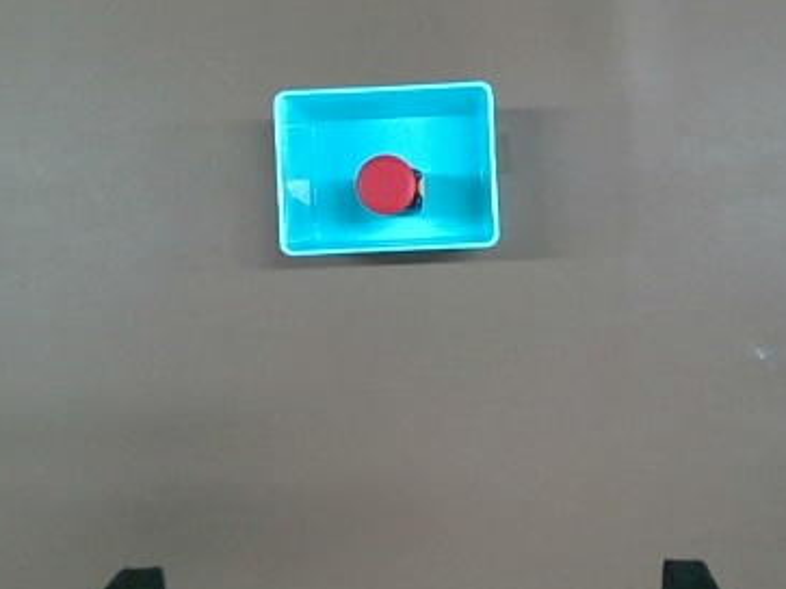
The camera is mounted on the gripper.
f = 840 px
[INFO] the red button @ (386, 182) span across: 3.9 centimeters
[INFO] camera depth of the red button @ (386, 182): 53.9 centimeters
